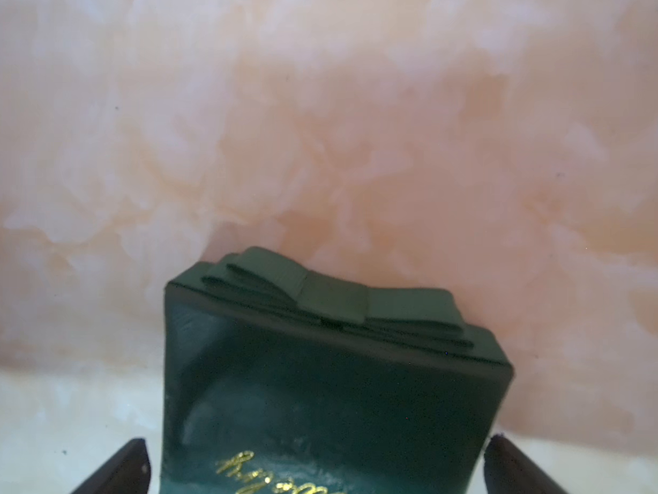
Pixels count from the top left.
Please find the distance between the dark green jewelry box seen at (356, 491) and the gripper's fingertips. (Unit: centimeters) The dark green jewelry box seen at (356, 491) is 1.5 centimeters away.
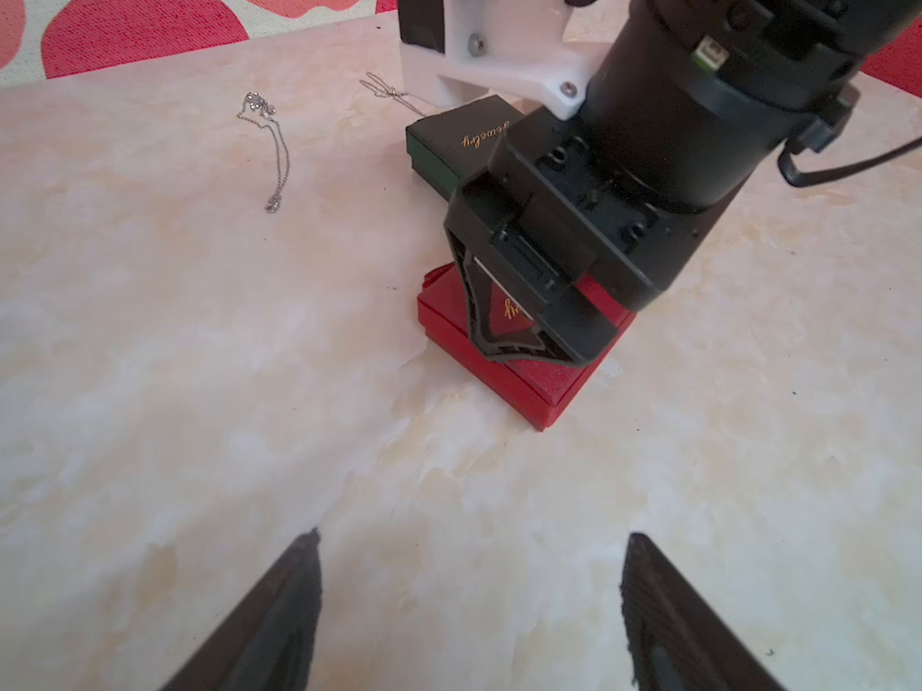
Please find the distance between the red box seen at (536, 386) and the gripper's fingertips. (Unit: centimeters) The red box seen at (536, 386) is 10.9 centimeters away.
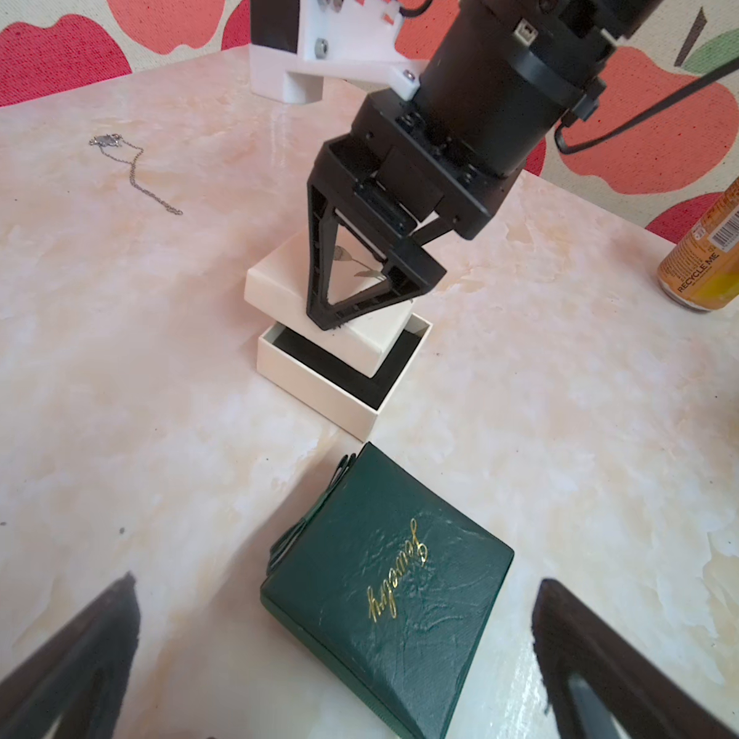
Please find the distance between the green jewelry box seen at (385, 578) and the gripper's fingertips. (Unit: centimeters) The green jewelry box seen at (385, 578) is 9.3 centimeters away.
